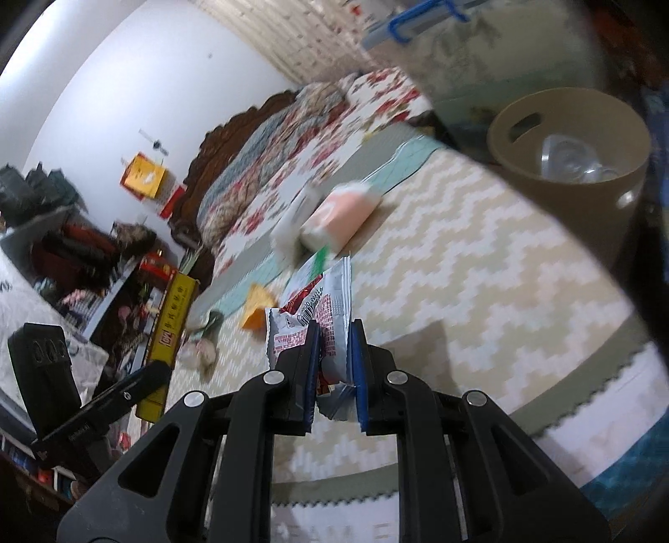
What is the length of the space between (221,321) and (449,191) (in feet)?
1.319

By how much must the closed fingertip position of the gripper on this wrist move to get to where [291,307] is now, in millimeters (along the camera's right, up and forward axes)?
(-28, 12, 31)

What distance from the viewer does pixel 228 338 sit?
0.361 meters

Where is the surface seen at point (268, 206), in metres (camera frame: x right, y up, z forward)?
(-0.278, 0.262, 1.046)

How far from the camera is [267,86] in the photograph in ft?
6.470

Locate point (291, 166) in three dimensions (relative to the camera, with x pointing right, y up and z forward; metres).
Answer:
(-0.223, 0.535, 1.262)

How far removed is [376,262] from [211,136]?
2.401m

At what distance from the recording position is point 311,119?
1.376 metres

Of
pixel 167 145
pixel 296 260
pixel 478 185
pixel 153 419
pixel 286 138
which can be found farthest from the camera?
pixel 167 145

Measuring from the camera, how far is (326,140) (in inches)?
42.58

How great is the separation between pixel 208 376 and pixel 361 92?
1481mm

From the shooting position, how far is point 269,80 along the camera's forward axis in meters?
1.952

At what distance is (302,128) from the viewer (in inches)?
55.11

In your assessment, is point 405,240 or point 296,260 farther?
point 296,260

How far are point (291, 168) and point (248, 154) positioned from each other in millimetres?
927

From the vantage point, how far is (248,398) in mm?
66

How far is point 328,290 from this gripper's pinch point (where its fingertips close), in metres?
0.026

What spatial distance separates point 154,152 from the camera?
1806 millimetres

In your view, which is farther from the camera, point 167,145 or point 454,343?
point 167,145

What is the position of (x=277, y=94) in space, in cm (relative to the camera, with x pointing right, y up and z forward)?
(-54.6, 167.5, 202.0)

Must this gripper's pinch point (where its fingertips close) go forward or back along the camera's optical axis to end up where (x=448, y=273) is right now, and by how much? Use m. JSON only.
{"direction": "forward", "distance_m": 0.047}

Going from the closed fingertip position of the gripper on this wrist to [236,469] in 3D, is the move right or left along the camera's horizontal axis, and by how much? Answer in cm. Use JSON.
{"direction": "left", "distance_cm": 2.3}

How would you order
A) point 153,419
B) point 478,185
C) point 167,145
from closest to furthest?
point 153,419 < point 478,185 < point 167,145

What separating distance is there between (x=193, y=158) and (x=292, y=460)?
2.531 meters

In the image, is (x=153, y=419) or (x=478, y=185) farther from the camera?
(x=478, y=185)

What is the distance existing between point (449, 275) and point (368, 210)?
0.129 meters

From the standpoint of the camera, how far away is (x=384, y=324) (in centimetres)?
19.0
